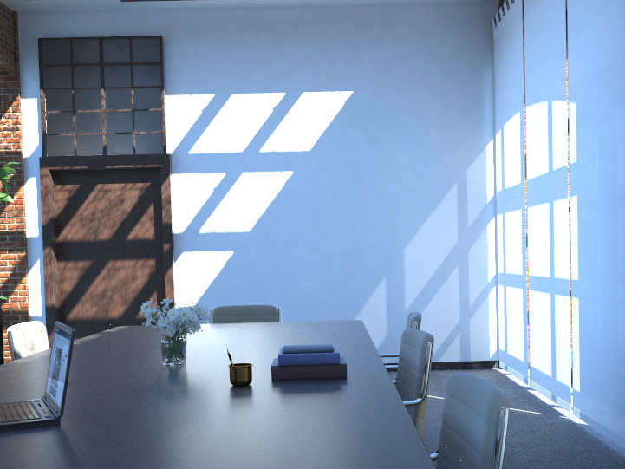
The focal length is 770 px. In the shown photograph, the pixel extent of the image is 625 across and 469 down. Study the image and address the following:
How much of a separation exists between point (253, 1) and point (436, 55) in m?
2.04

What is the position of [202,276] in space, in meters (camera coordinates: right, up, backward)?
(-1.21, -0.47, -8.46)

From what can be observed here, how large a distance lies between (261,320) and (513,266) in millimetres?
2910

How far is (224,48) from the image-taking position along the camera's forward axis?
28.0 feet

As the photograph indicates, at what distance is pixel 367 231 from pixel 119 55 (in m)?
3.28

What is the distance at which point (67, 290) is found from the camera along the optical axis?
28.0 ft

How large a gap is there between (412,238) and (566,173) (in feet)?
9.04

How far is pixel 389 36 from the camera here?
848 centimetres

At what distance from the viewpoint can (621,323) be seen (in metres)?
4.73

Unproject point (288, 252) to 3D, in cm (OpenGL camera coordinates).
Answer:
(-26, -20, -844)

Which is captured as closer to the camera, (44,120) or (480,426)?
(480,426)

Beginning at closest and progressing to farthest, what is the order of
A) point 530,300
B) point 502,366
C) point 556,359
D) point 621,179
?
point 621,179
point 556,359
point 530,300
point 502,366

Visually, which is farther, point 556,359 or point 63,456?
point 556,359

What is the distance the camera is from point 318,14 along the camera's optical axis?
8.51 meters

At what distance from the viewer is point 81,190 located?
8.57 meters

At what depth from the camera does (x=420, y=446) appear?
1864 millimetres

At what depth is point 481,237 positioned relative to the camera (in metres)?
8.40

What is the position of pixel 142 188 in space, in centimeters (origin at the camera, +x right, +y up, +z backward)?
(-186, 50, -855)

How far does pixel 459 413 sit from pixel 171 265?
6464 millimetres

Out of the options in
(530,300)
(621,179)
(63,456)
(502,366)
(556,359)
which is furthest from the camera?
(502,366)

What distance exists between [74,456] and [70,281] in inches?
274

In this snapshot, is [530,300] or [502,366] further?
[502,366]

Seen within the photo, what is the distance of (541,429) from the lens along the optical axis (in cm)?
541
